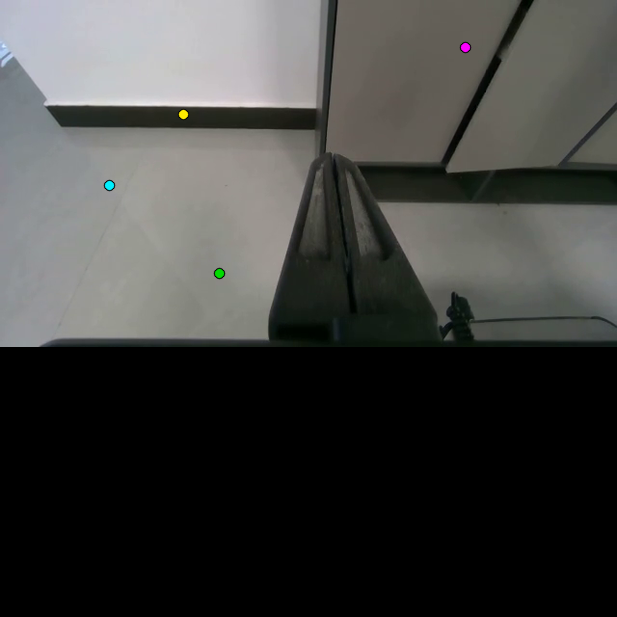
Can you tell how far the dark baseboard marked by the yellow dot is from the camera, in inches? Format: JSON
{"result_in": 29.3}
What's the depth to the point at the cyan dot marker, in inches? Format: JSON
{"result_in": 25.7}
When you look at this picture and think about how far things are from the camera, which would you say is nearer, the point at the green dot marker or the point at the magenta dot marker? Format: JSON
{"result": "point at the magenta dot marker"}
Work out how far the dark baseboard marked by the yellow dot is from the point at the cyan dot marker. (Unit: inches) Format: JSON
{"result_in": 8.8}
